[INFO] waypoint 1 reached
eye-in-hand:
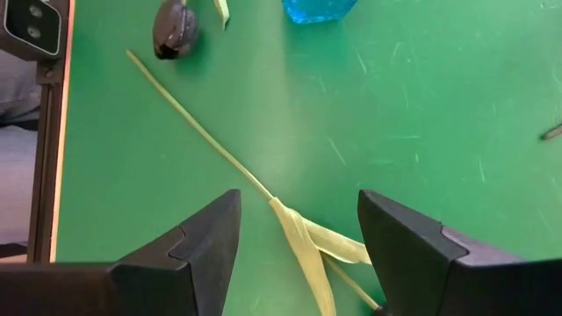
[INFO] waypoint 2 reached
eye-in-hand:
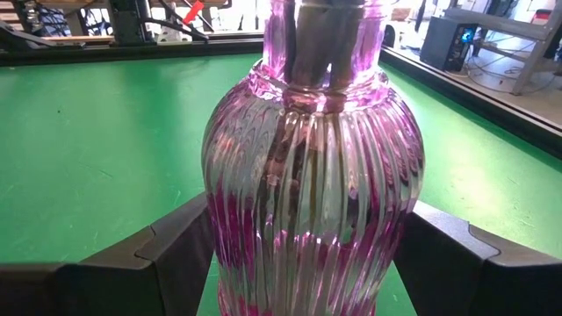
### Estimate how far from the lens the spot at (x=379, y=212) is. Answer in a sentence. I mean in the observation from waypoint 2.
The range from the camera to the spot at (x=379, y=212) is 69 mm.

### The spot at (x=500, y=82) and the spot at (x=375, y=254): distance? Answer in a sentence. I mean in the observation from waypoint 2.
The spot at (x=500, y=82) and the spot at (x=375, y=254) are 3604 mm apart.

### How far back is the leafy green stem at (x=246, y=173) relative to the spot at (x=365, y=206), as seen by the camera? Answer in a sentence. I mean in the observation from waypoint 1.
From the viewpoint, the leafy green stem at (x=246, y=173) is farther than the spot at (x=365, y=206) by approximately 128 mm.

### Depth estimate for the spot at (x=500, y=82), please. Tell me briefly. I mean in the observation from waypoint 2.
The depth of the spot at (x=500, y=82) is 2826 mm.

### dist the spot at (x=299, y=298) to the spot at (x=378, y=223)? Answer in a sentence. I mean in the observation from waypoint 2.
distance from the spot at (x=299, y=298) to the spot at (x=378, y=223) is roughly 31 mm

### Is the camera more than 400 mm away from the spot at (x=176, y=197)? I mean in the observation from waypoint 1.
no

